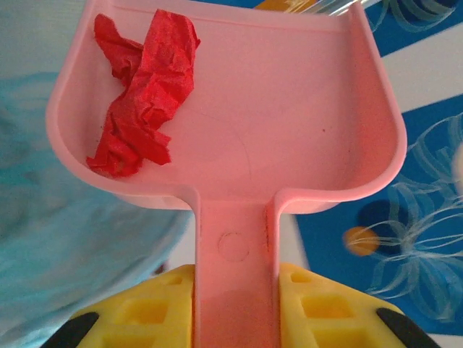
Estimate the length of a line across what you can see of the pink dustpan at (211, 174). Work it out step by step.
Physical size ≈ 11.1 cm
Edge pixels: (74, 174), (396, 174)
Apparent size = 396 − 74 = 322 px
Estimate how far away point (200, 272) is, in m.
0.081
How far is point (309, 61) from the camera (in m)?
0.157
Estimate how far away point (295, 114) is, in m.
0.148
